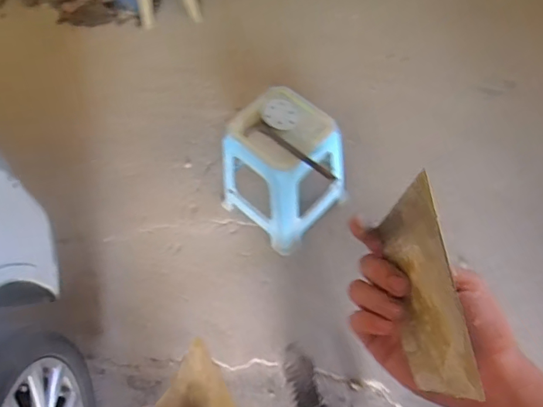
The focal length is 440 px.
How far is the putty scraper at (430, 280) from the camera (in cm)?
30.9
